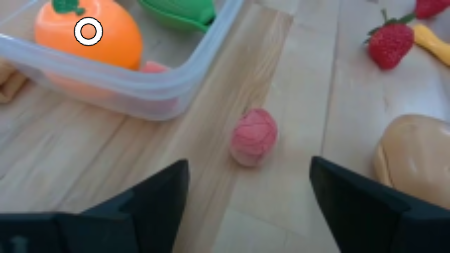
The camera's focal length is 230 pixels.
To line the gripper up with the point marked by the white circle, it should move 3.0 inches left and 2.4 inches up.
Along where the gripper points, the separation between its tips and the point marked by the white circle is 0.8 inches.
